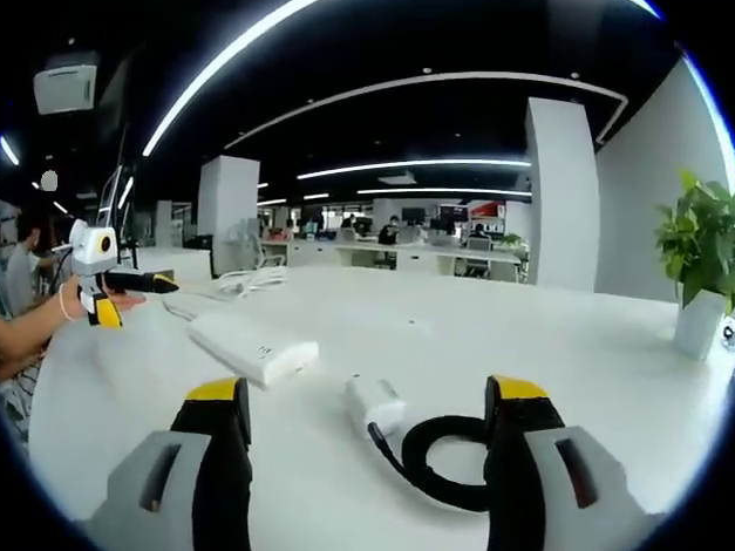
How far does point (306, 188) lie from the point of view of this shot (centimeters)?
510cm
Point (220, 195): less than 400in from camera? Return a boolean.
true
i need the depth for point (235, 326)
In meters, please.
0.31m
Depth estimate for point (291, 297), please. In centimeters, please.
59cm
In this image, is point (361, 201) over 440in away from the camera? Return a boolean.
false
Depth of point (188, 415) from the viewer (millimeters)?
63mm
